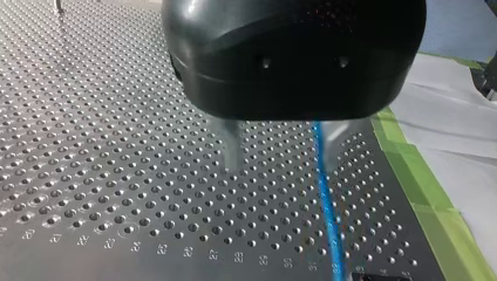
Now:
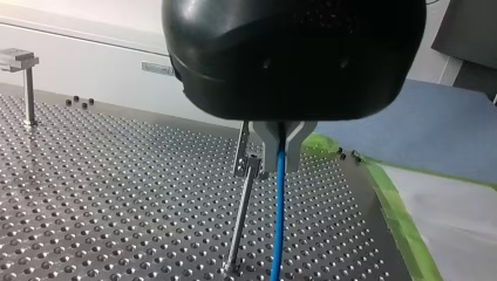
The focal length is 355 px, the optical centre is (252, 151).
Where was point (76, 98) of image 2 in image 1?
out of view
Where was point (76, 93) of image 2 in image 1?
out of view
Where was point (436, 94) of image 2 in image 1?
out of view
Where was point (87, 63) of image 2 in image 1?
out of view
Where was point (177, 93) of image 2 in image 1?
out of view
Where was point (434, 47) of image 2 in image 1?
out of view
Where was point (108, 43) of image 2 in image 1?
out of view
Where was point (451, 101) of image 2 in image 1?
out of view
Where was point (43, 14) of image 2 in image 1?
out of view
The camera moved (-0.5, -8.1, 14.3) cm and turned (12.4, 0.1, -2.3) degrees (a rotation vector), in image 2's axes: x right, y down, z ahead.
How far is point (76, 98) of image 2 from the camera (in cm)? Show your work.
Match in image 1: out of view, so can't triangulate
Estimated depth ≈ 69.1 cm
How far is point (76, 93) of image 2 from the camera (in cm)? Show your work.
Match in image 1: out of view, so can't triangulate
Estimated depth ≈ 117.2 cm
